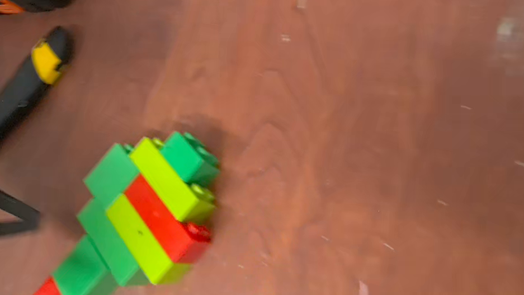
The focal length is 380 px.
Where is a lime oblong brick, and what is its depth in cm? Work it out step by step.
Pixel: (189, 200)
Endpoints: (135, 147), (206, 218)
Size in pixels = √((206 - 135)² + (218 - 147)²) = 100 px
Physical size ≈ 7.0 cm
Distance = focal length × physical size / size in pixels = 380 × 7.0 / 100 = 26.6 cm
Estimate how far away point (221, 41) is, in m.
0.31
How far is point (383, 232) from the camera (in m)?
0.23
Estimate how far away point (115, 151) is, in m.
0.28
